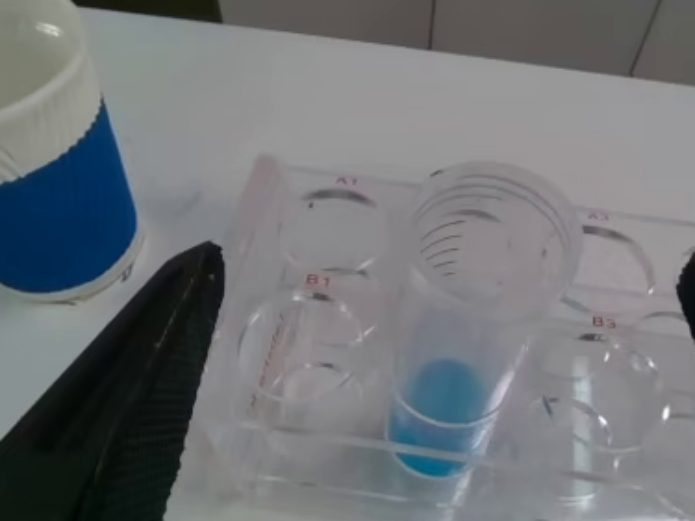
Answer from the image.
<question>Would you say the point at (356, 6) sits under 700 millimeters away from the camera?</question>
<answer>no</answer>
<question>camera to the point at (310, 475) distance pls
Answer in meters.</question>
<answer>~0.195 meters</answer>
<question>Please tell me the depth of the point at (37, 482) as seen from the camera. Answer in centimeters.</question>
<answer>~7.0 centimeters</answer>
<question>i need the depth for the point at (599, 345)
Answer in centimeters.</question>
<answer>~14.9 centimeters</answer>
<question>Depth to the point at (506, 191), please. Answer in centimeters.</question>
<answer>~11.1 centimeters</answer>
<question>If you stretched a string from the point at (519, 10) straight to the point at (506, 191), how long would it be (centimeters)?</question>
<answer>~112.6 centimeters</answer>
